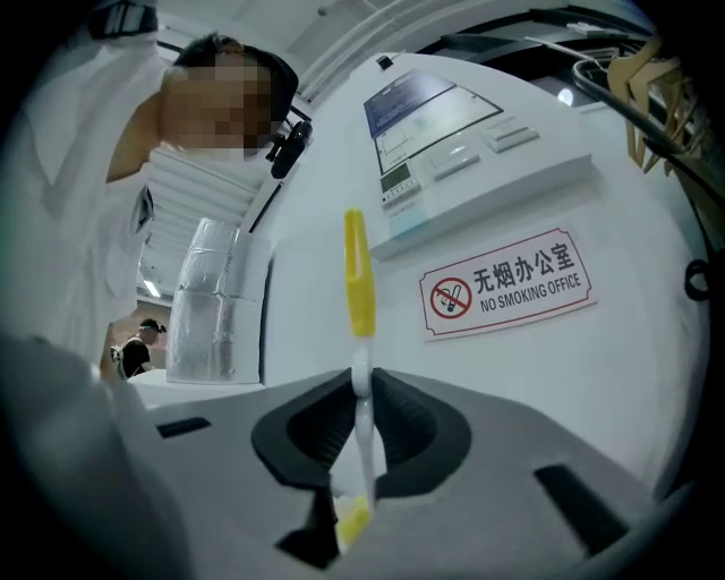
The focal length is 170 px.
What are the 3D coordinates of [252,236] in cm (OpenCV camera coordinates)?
(-55.3, -24.1, 73.6)

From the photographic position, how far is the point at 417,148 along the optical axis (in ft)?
0.998

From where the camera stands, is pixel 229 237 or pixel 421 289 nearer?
pixel 421 289

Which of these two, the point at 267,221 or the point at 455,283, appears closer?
the point at 455,283

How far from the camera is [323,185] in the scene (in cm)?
67.6

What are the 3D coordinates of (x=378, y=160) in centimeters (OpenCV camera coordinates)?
(3.7, -32.3, 38.4)

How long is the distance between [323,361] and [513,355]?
39.2 centimetres

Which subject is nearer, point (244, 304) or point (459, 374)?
point (459, 374)

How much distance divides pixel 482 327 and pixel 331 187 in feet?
2.220

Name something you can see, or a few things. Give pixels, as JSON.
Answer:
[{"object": "brush", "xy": [359, 340]}]

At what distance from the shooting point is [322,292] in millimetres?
475

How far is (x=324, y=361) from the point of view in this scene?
1.313 ft

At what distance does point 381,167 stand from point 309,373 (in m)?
0.569

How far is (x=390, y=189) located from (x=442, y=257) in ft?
0.556

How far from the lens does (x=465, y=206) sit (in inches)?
8.92

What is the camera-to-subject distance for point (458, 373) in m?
0.215

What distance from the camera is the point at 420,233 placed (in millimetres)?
287

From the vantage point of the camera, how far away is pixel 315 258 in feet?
1.788
